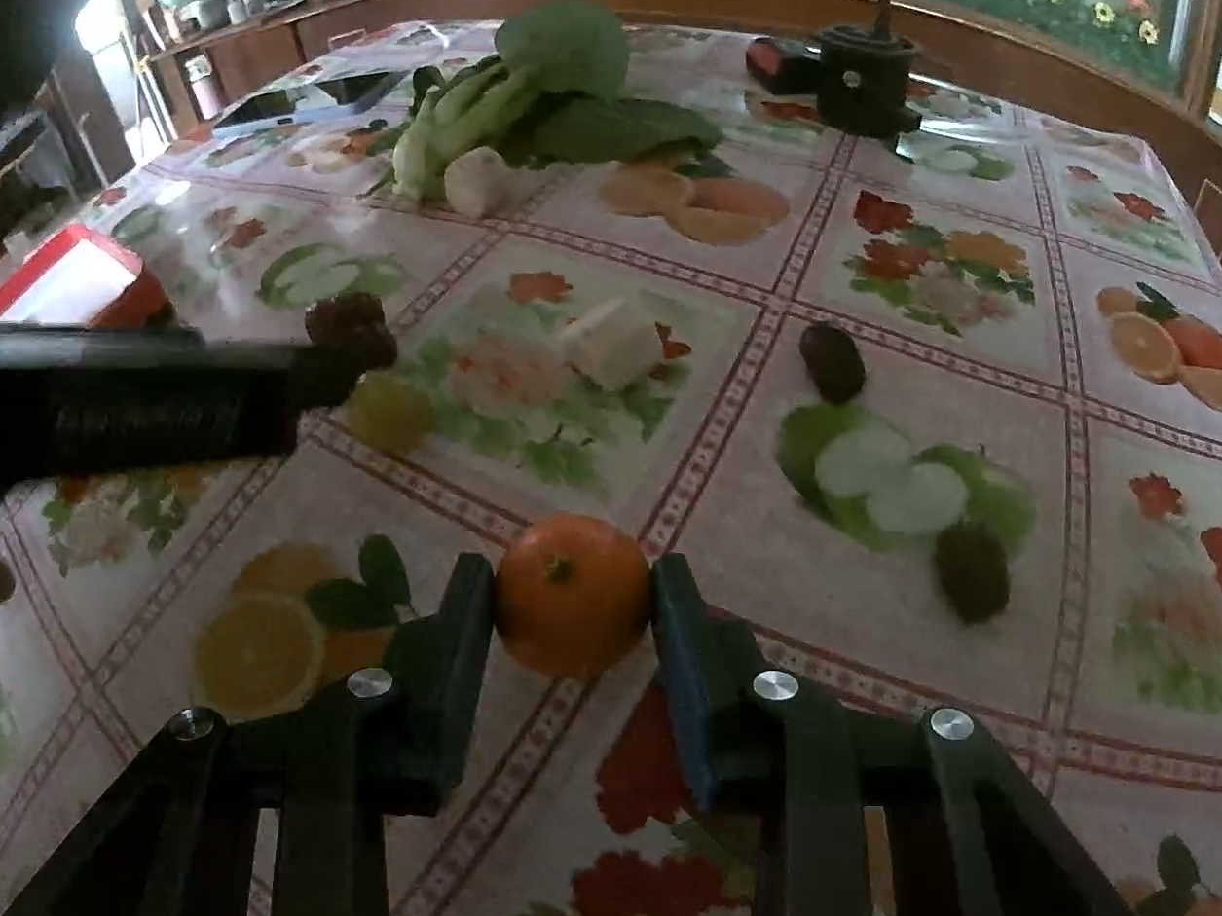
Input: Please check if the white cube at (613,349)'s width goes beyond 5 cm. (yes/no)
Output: no
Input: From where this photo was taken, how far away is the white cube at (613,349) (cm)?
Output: about 17.5 cm
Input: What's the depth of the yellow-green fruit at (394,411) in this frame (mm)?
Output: about 189 mm
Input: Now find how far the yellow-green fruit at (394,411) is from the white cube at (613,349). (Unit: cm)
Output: about 7.3 cm
